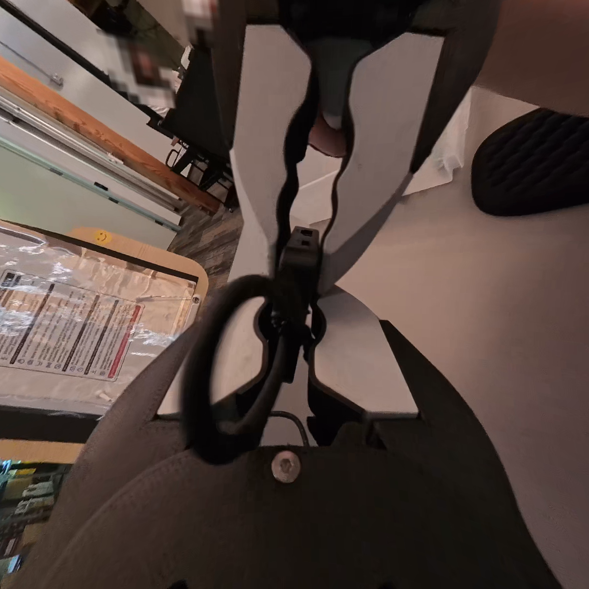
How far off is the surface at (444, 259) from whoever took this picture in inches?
12.1
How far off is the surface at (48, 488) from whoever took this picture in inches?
142.5
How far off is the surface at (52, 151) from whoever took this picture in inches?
120.4
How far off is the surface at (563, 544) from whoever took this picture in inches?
7.1
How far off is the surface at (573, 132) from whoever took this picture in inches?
9.6
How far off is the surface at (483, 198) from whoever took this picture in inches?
11.3
